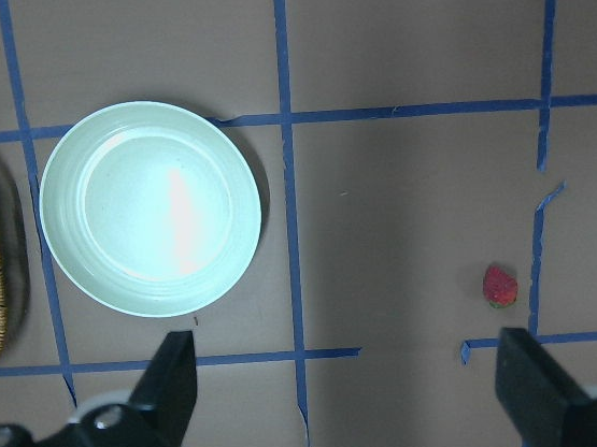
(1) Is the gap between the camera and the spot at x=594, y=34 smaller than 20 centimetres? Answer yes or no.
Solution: No
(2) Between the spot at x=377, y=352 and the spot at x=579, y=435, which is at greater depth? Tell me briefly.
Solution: The spot at x=377, y=352.
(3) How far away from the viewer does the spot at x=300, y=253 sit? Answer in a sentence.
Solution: That's 48.8 centimetres.
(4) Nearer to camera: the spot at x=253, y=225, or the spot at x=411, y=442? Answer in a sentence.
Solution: The spot at x=253, y=225 is in front.
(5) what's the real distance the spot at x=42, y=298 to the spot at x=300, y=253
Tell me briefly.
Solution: ~25.7 centimetres
